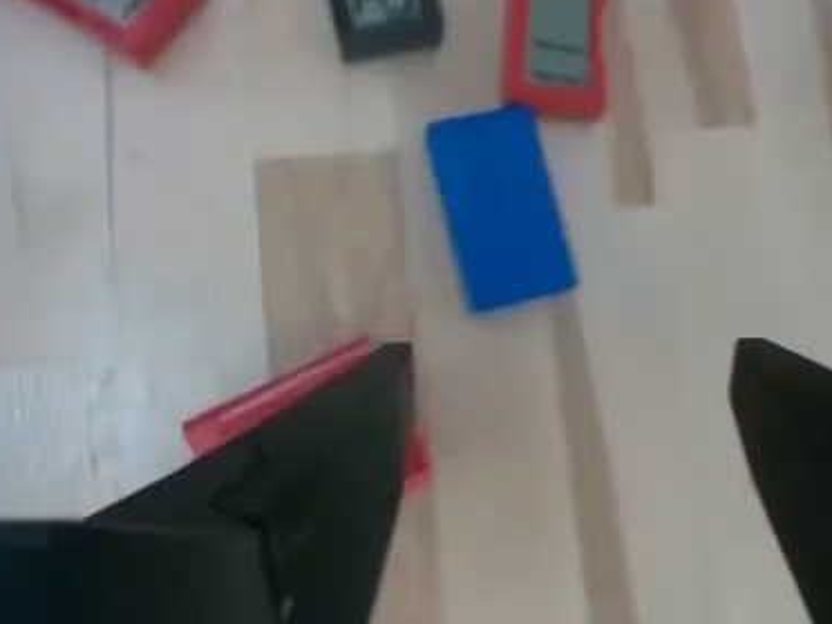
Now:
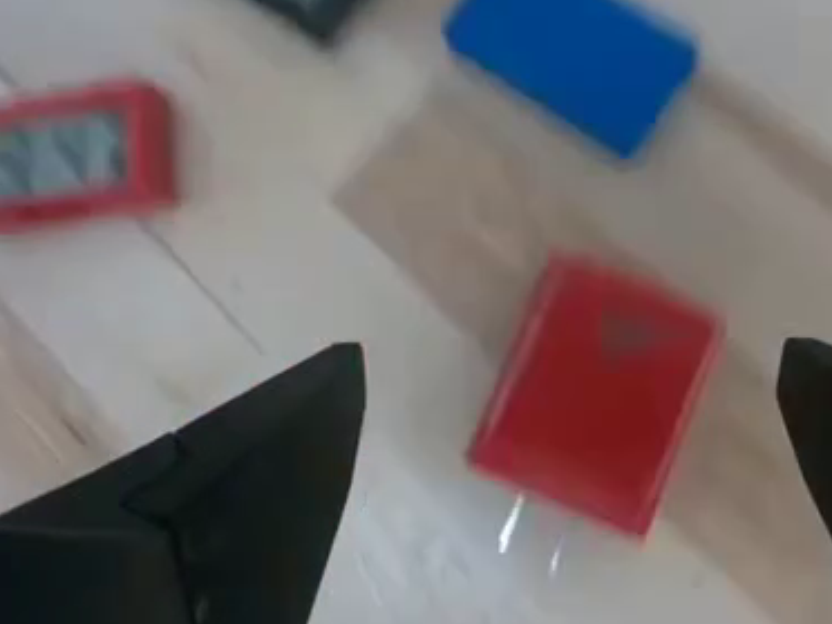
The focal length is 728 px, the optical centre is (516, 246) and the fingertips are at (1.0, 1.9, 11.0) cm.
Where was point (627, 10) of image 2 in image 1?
[558, 220]
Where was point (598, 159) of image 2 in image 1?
[459, 297]
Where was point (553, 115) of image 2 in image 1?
[452, 249]
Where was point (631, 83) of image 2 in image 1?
[519, 270]
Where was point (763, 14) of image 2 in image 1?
[637, 295]
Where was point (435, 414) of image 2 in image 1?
[193, 370]
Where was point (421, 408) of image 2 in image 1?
[190, 359]
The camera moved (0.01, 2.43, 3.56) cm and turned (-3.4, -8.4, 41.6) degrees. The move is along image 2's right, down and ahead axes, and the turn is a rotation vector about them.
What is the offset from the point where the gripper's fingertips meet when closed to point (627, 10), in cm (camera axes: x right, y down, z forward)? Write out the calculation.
Match in image 1: (558, 220)
Lens distortion: small
Without the rotation = (558, 220) rotated by (3.4, 8.4, -41.6) degrees = (614, 120)
Parallax in y = 120 - 10 = 110 px
Pixels from centre = 120 - 246 = -126 px
Depth = (focal length × move down - pixels from centre × move ahead) / parallax = (728 × 2.43 - (-126) × 3.56) / 110 = (1769.04 - (-448.56)) / 110 = 2217.6 / 110 = 20.2 cm
Right of the camera = (x - centre x) × depth / focal length = (627 - 516) × 20.2 / 728 = 3.1 cm
Down from the camera = (y - centre y) × depth / focal length = (10 - 246) × 20.2 / 728 = -6.5 cm
From the fingertips = (right, down, depth) - fingertips = (3.1, -6.5, 20.2) - (1.0, 1.9, 11.0) = (2.1, -8.4, 9.2) cm
Between the fingers? no
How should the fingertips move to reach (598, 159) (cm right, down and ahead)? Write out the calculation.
Match in image 1: (459, 297)
Lens distortion: small
Without the rotation = (459, 297) rotated by (3.4, 8.4, -41.6) degrees = (590, 245)
Parallax in y = 245 - 159 = 86 px
Pixels from centre = 245 - 246 = -1 px
Depth = (focal length × move down - pixels from centre × move ahead) / parallax = (728 × 2.43 - (-1) × 3.56) / 86 = (1769.04 - (-3.56)) / 86 = 1772.6 / 86 = 20.6 cm
Right of the camera = (x - centre x) × depth / focal length = (598 - 516) × 20.6 / 728 = 2.3 cm
Down from the camera = (y - centre y) × depth / focal length = (159 - 246) × 20.6 / 728 = -2.5 cm
From the fingertips = (right, down, depth) - fingertips = (2.3, -2.5, 20.6) - (1.0, 1.9, 11.0) = (1.3, -4.4, 9.6) cm
Between the fingers? no
